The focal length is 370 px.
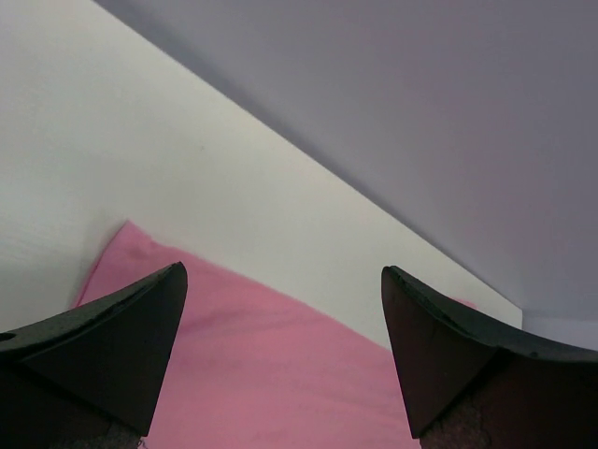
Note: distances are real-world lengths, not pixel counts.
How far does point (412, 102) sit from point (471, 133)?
59 millimetres

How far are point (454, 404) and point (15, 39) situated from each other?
0.289 meters

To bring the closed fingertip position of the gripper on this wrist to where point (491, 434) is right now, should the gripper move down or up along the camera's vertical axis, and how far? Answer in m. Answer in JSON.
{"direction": "down", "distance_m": 0.022}

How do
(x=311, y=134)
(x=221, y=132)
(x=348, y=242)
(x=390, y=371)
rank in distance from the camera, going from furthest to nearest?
(x=390, y=371) → (x=348, y=242) → (x=311, y=134) → (x=221, y=132)

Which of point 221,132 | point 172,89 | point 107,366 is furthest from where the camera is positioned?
point 221,132

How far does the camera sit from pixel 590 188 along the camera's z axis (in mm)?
327

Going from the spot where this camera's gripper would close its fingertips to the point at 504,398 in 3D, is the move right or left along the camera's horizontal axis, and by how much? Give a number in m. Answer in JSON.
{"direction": "right", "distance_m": 0.040}

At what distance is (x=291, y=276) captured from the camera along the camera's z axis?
0.350 metres

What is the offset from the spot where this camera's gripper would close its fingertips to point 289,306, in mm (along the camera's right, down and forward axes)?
(-2, 55, 195)

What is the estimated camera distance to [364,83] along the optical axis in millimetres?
275

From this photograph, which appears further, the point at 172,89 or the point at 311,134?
the point at 311,134

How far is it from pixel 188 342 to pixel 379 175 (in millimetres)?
257

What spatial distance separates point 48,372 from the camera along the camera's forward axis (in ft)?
0.222

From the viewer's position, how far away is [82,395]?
0.257 feet

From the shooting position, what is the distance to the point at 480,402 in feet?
0.227

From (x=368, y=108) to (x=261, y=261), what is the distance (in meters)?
0.159

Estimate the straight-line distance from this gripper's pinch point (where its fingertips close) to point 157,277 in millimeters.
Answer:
49

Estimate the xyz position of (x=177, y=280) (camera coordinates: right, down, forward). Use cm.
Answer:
(-4.5, 2.0, 14.0)

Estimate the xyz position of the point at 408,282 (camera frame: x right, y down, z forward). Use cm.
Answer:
(3.6, 1.8, 12.0)

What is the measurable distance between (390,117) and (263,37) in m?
0.119

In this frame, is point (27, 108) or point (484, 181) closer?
point (27, 108)

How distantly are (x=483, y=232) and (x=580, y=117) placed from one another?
24.4 cm

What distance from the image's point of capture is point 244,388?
0.304 m

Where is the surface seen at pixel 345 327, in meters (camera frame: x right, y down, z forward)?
(0.052, 0.106, 0.395)

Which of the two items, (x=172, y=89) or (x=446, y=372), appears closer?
(x=446, y=372)

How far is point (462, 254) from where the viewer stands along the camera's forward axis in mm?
569

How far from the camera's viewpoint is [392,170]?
0.384 metres
